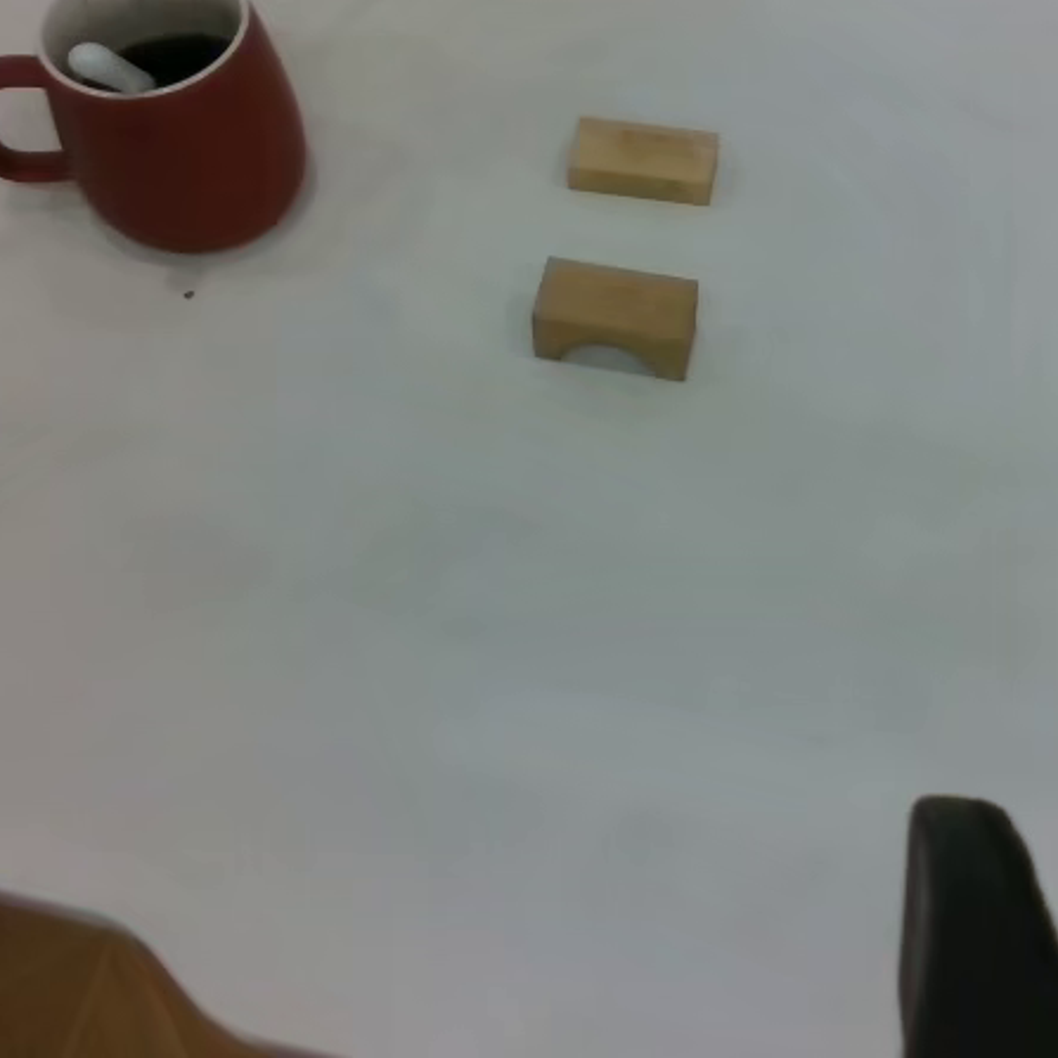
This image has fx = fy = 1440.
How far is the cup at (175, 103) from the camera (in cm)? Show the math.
Physical size: about 9.9 cm
Endpoints: (78, 187), (263, 28)
Size in the image = sqrt((263 - 78)^2 + (187 - 28)^2) = 244 px
Depth = focal length * physical size / size in the image = 1440 * 9.9 / 244 = 58.4 cm
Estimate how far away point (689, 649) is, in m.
0.506
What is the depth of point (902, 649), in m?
0.507
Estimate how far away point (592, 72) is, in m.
0.646
